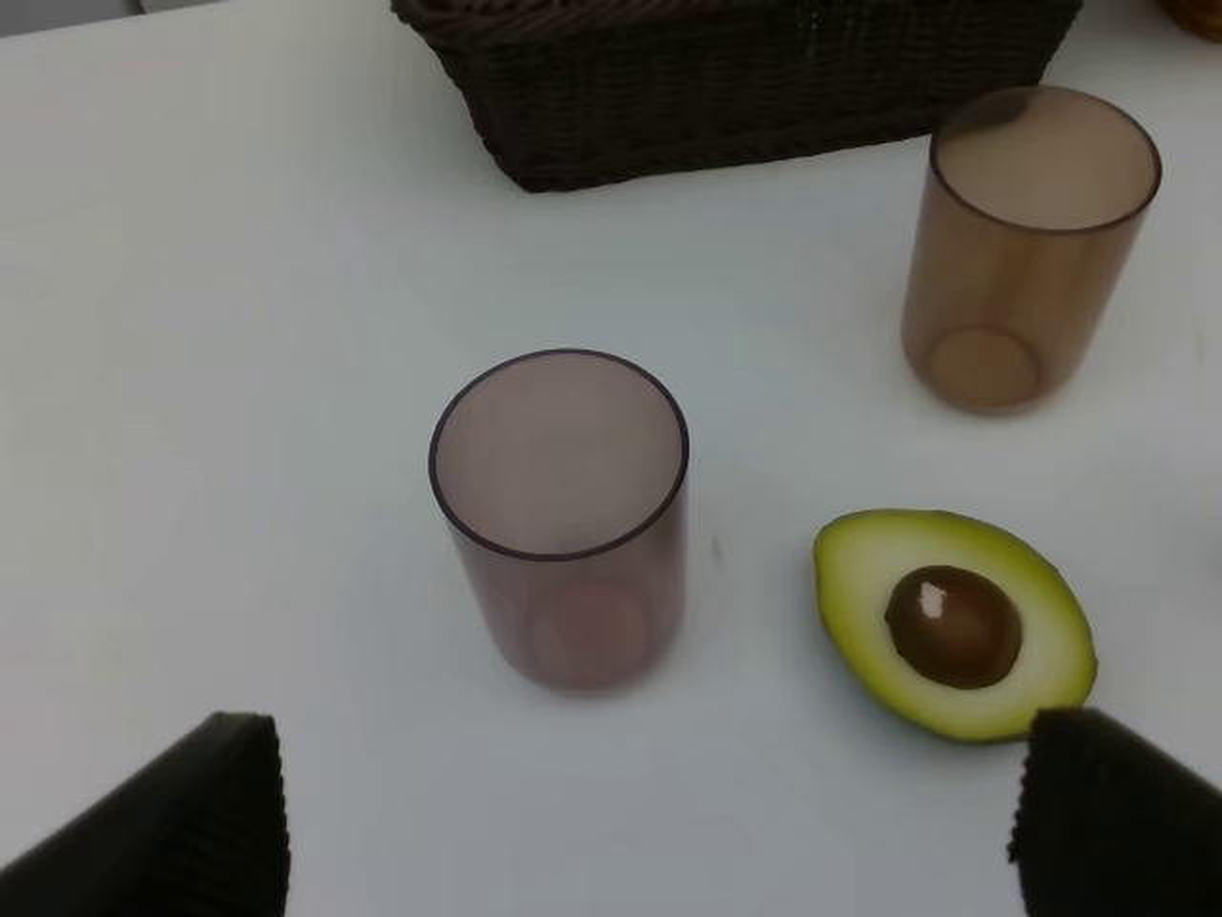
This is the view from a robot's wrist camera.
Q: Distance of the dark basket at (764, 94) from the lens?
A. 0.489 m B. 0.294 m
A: A
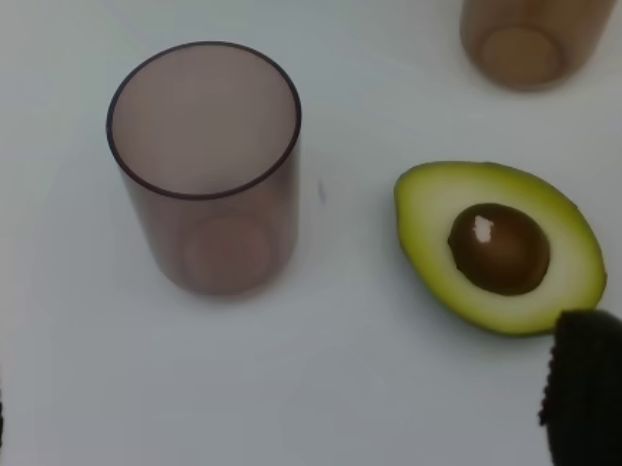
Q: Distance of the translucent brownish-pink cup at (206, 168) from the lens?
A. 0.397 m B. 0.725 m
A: A
